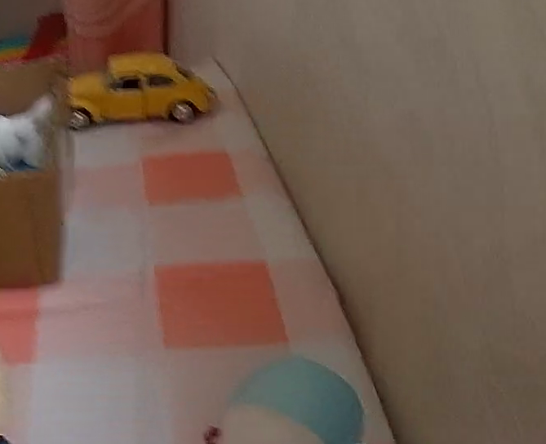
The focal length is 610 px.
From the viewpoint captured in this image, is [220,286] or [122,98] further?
[122,98]

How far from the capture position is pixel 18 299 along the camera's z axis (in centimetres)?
26.7

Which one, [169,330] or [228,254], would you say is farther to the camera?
[228,254]

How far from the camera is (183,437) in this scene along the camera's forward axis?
214 mm

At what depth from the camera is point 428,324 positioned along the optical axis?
8.62 inches

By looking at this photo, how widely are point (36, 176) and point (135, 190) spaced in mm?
112

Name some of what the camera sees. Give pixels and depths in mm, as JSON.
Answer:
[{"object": "blue-and-white plush toy", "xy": [294, 433], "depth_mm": 175}]

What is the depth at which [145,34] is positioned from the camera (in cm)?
86.8

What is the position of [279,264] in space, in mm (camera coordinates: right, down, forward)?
(3, 21, 306)

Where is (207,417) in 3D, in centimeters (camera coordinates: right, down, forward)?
(-2.4, 7.4, 22.3)

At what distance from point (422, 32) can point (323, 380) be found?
127 mm

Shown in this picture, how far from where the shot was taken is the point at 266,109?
0.414 meters

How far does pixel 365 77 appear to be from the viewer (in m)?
0.261

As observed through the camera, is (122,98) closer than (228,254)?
No

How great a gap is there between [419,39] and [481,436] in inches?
5.44

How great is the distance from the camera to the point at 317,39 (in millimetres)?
312

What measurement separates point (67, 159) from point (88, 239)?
0.060m

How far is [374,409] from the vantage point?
0.778 feet
